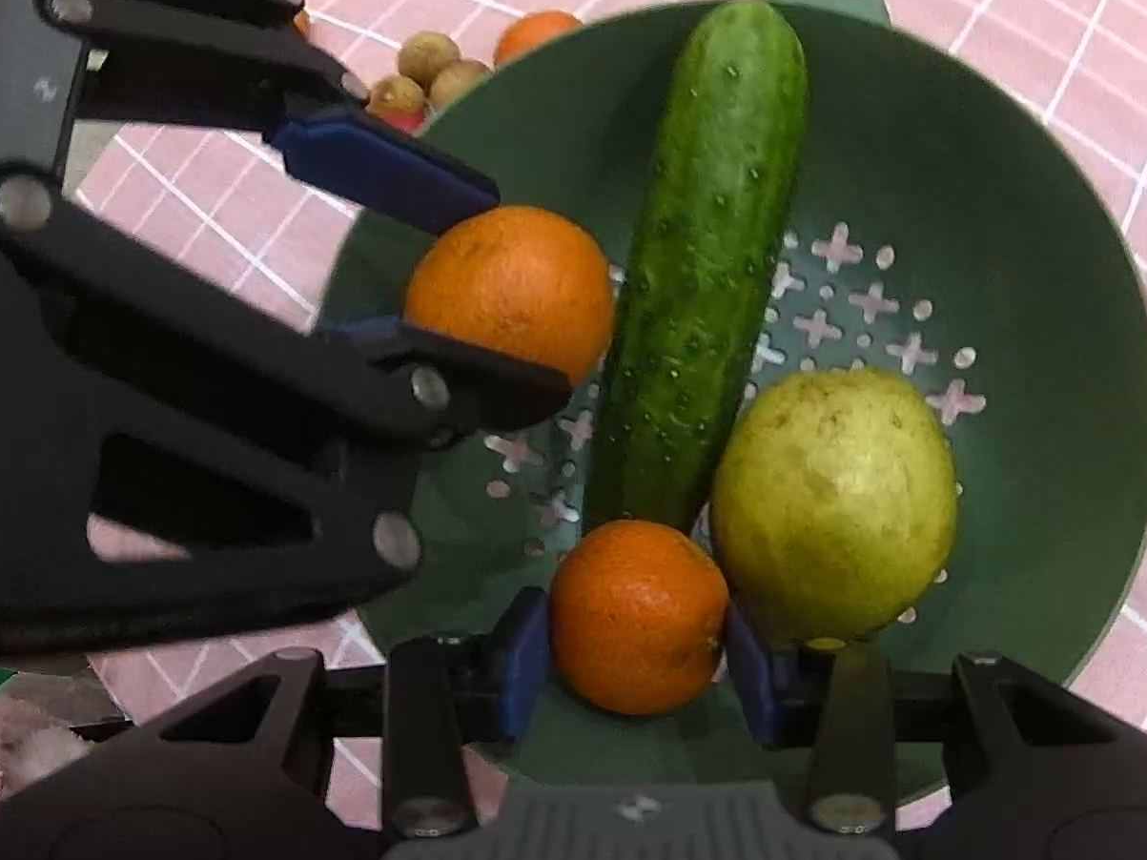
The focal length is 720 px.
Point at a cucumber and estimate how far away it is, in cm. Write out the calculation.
Position in the image: (706, 243)
Edges: (630, 255), (770, 288)
Size in the image = sqrt((770 - 630)^2 + (288 - 255)^2) = 144 px
Real size ≈ 3.4 cm
Depth = focal length * real size / size in the image = 720 * 3.4 / 144 = 17.0 cm
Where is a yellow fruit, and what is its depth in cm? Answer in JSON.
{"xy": [833, 501], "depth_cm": 14.9}
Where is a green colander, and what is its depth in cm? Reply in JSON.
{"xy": [950, 252], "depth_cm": 18.9}
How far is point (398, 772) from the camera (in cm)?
6.1
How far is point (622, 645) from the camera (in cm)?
13.2
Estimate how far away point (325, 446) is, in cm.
8.5
